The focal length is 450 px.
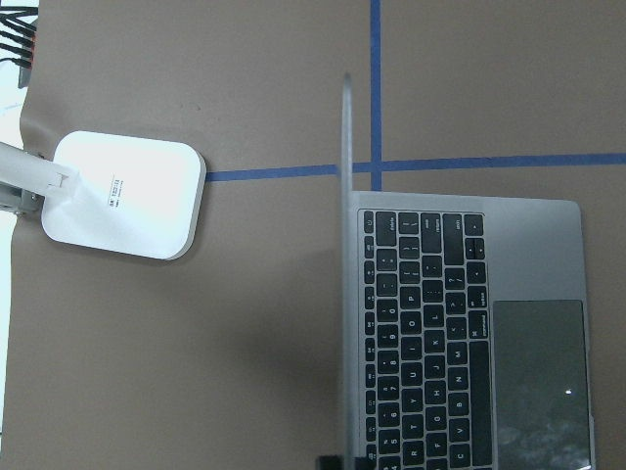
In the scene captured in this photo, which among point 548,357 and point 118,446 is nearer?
point 548,357

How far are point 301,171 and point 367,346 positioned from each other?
0.175 m

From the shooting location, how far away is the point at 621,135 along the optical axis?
390 millimetres

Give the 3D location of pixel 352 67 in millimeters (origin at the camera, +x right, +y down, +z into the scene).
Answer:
(39, -167, 445)

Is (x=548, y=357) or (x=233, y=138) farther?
(x=233, y=138)

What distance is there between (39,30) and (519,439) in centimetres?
65.3

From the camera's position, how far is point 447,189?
41.4cm

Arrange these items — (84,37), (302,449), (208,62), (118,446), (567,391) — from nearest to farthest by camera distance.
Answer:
(567,391) → (302,449) → (118,446) → (208,62) → (84,37)

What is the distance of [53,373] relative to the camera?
46.8 centimetres

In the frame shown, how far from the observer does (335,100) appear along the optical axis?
0.445 metres

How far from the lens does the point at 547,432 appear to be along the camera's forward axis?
1.209 ft

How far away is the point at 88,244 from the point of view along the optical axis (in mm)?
461

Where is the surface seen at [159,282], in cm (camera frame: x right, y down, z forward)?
(-15.3, 4.5, 45.3)

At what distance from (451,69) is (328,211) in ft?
0.580

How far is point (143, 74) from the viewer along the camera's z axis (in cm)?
49.1

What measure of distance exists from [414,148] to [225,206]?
0.191 m

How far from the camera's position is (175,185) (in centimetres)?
44.9

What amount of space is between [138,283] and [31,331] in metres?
0.133

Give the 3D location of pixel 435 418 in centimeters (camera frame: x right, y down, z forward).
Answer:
(10.4, 15.4, 38.5)

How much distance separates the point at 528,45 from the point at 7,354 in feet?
1.983

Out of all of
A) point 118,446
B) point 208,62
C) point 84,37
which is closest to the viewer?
point 118,446

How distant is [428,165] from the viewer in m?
0.419
